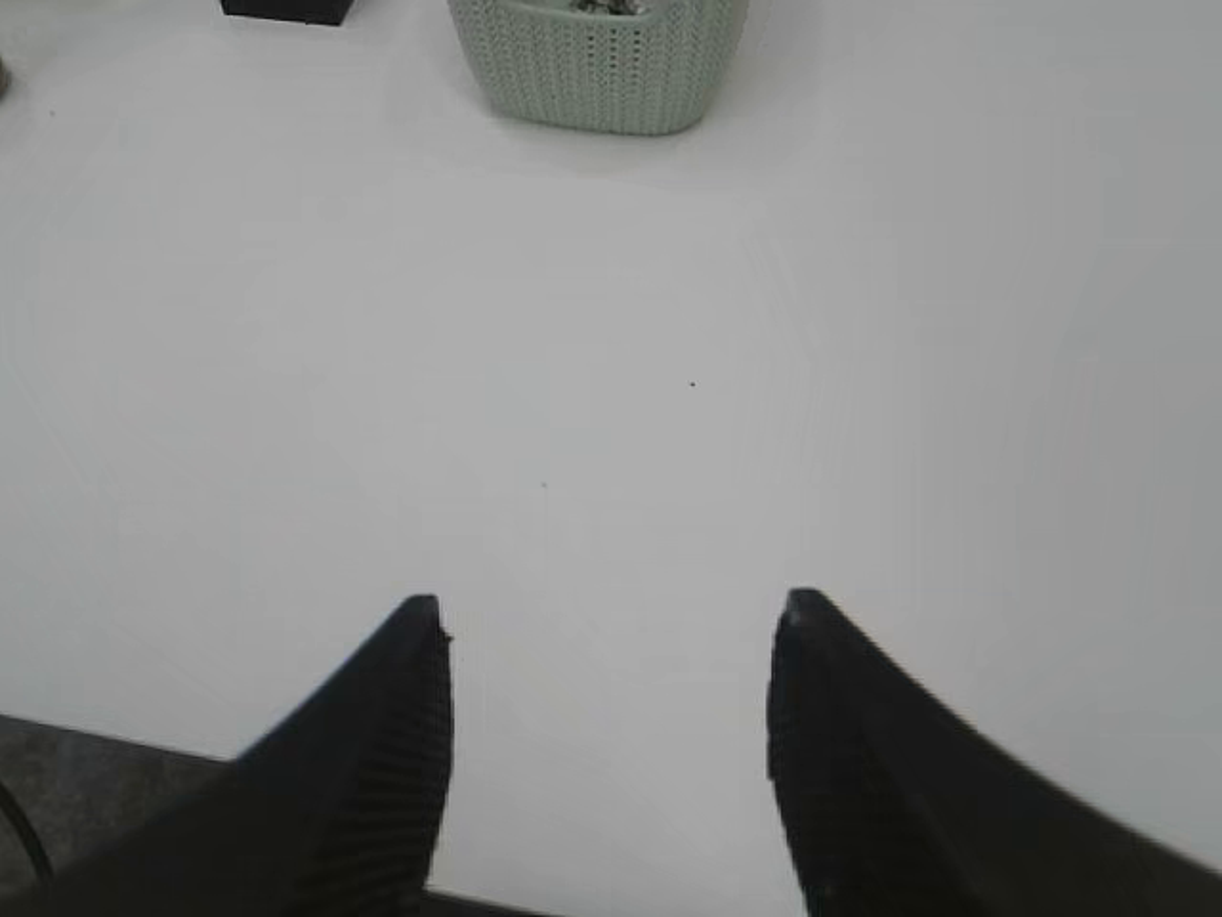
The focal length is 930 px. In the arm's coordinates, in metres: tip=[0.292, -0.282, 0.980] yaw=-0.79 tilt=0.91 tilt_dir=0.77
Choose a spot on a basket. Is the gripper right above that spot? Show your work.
Basket: pixel (596, 75)
Spot straight below the gripper: (588, 802)
Error right in the image ≈ 0.007 m
Error up in the image ≈ 0.318 m
Image right, in the arm's axes = (cos(yaw), sin(yaw)) = (cos(-0.79), sin(-0.79)) = (0.704, -0.710)
Image up, in the arm's axes = (-sin(yaw), cos(yaw)) = (0.710, 0.704)
Move = error right · image right + error up · image up = 0.007 · (0.704, -0.710) + 0.318 · (0.710, 0.704) = (0.231, 0.219) m
Target = tip + move = (0.292, -0.282) + (0.231, 0.219) = (0.523, -0.063) m
Distance to move = √(0.231² + 0.219²) = 0.318 m
Lined up (within 0.02 m)? 0.318 ≥ 0.02, so no
